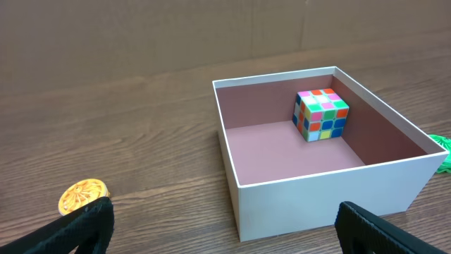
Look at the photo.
Prompt: Panning which way, right or left, would bring the box @ (370, 168) through the centre of the view before it exits?
A) left B) right
Response: B) right

Prompt: To keep a napkin apart from the box @ (370, 168), which side of the photo, left or right, should it be placed on?
A) left B) right
Response: A) left

